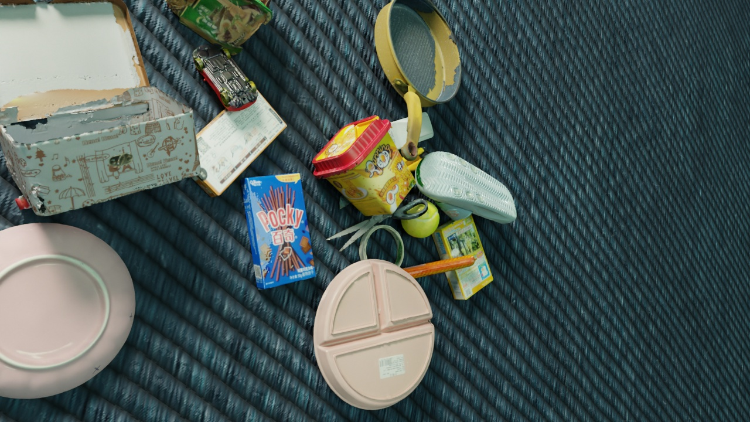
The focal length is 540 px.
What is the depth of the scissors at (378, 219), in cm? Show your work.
Edges: (330, 239), (423, 198)
Real size across the view ≈ 16.2 cm
Apparent size = √((423 − 330)² + (239 − 198)²) = 102 px
Depth = focal length × real size / apparent size = 540 × 16.2 / 102 = 85.8 cm
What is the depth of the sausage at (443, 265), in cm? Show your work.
Edges: (408, 273), (475, 259)
Real size across the view ≈ 11.9 cm
Apparent size = √((475 − 408)² + (273 − 259)²) = 68 px
Depth = focal length × real size / apparent size = 540 × 11.9 / 68 = 94.5 cm
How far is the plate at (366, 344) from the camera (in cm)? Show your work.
Edges: (373, 259), (373, 410)
Real size across the view ≈ 23.3 cm
Apparent size = 410 − 259 = 151 px
Depth = focal length × real size / apparent size = 540 × 23.3 / 151 = 83.3 cm
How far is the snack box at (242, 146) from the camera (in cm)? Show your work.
Edges: (194, 179), (270, 104)
Real size across the view ≈ 14.7 cm
Apparent size = √((270 − 194)² + (179 − 104)²) = 107 px
Depth = focal length × real size / apparent size = 540 × 14.7 / 107 = 74.2 cm
